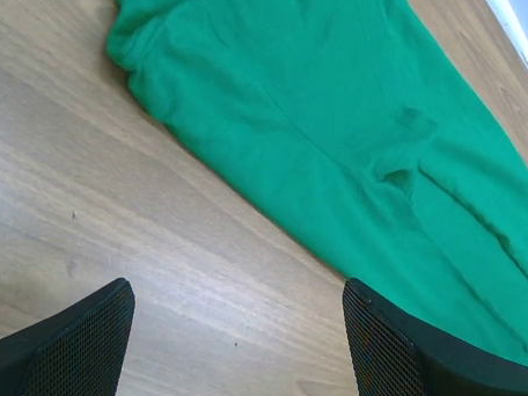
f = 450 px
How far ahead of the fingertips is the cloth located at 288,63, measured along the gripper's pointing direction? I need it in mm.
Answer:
Estimated 204 millimetres.
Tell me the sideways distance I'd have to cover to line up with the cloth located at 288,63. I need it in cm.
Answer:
It comes to 3.0 centimetres to the right.
